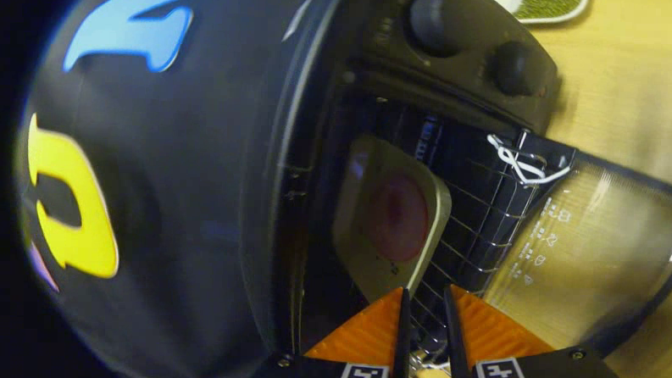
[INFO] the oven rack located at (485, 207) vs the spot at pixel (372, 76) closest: The spot at pixel (372, 76).
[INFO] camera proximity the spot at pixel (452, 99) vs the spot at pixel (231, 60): The spot at pixel (452, 99).
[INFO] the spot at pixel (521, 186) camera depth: 14.3 cm.
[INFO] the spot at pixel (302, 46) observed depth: 9.8 cm.
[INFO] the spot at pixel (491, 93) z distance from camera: 12.7 cm.
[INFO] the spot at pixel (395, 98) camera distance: 11.5 cm.
